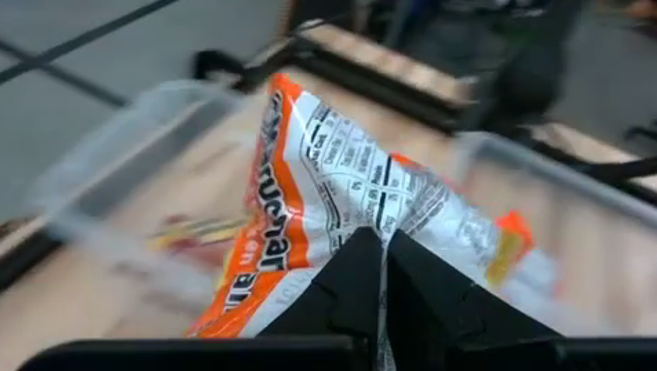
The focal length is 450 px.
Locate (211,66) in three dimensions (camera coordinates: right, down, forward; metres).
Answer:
(-0.167, -0.170, 0.634)

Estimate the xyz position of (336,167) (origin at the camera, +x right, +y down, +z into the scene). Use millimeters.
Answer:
(2, -5, 124)

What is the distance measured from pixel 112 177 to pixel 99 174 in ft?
0.064

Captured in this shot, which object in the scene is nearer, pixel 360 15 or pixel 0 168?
pixel 0 168

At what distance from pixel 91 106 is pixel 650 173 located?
186.0 centimetres

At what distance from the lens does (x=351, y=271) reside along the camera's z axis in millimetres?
80

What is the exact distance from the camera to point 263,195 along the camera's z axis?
13.1 cm

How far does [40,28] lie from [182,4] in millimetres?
730

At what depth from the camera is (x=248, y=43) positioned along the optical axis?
2345mm

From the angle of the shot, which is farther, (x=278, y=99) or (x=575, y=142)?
(x=575, y=142)

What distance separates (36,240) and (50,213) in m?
0.157

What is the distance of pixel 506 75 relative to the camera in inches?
24.35

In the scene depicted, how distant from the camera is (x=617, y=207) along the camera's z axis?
436mm

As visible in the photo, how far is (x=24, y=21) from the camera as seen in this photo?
208.6 centimetres

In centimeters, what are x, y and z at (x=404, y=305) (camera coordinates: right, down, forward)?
(1.4, 2.2, 8.1)

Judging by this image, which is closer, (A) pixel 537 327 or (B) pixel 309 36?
(A) pixel 537 327

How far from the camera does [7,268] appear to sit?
1.287ft

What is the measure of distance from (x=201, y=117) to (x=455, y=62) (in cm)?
202.0

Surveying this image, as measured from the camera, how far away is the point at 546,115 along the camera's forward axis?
0.636m

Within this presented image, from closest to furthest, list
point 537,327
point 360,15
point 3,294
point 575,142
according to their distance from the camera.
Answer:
point 537,327, point 3,294, point 575,142, point 360,15

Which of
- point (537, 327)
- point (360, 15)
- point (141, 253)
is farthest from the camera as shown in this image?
point (360, 15)

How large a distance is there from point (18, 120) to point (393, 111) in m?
1.576

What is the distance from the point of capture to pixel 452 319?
6.3 cm
